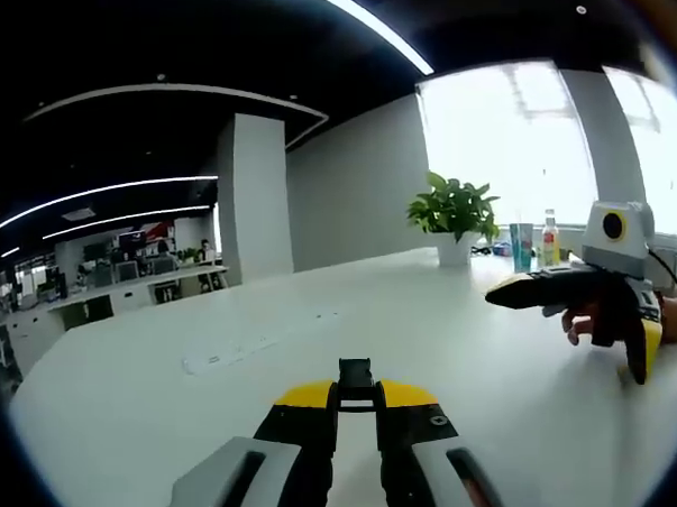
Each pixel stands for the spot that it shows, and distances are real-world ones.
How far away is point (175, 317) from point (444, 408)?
583 mm

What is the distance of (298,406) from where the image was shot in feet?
0.252

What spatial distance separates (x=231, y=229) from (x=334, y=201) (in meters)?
1.362

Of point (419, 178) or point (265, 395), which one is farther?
point (419, 178)

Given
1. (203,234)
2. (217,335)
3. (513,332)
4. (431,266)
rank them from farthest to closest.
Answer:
(203,234) → (431,266) → (217,335) → (513,332)

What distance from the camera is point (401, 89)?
2.224 m

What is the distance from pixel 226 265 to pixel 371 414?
2.857 m

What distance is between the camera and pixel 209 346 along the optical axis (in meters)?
0.315

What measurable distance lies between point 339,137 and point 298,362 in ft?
10.221

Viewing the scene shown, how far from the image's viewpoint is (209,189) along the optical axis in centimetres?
483.7

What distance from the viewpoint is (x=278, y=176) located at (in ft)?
8.596

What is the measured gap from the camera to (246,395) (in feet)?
0.638

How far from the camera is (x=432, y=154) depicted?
86.55 inches

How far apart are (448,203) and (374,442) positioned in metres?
0.852

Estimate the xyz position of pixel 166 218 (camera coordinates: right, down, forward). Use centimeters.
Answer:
(-421.0, -95.2, 467.8)

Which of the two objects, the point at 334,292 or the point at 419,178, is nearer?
the point at 334,292

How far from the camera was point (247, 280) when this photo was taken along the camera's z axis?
2.411 m

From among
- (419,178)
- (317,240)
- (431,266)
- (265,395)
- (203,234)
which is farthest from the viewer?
(203,234)

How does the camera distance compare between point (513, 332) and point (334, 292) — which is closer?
point (513, 332)

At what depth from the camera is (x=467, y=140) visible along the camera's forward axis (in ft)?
6.406

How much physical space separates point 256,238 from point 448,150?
2.235 metres

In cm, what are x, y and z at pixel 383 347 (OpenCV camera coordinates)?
(5.7, 11.8, 28.2)

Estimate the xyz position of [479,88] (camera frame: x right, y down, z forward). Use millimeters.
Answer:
(1426, -1780, 1700)
